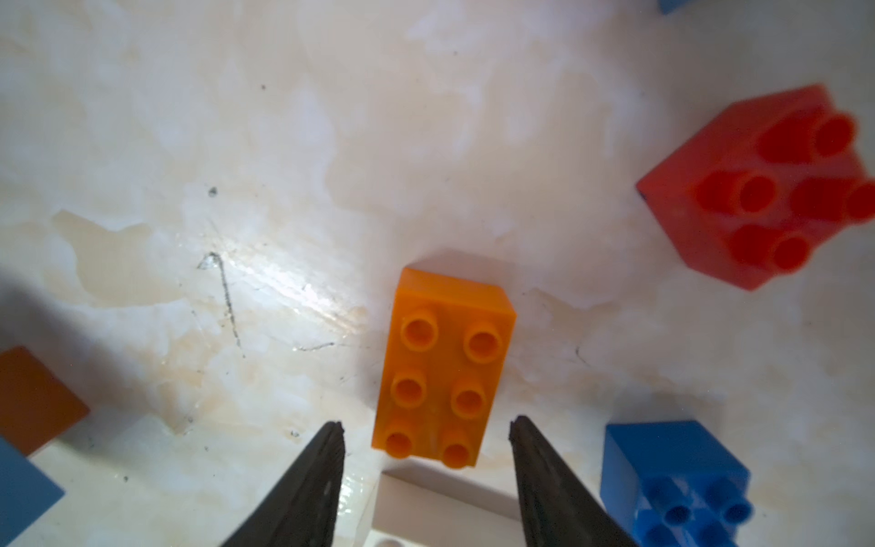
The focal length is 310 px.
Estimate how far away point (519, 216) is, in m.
0.091
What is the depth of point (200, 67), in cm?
8.4
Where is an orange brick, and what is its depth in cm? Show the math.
Pixel: (454, 317)
Edges: (385, 359), (498, 382)
Size in pixels = sqrt((498 - 385)^2 + (382 - 359)^2) = 115 px
Real size ≈ 3.1 cm
Distance = focal length * real size / size in pixels = 310 * 3.1 / 115 = 8.4 cm
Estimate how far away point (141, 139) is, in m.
0.089
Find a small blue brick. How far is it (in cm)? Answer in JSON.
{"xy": [676, 481], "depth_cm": 9.0}
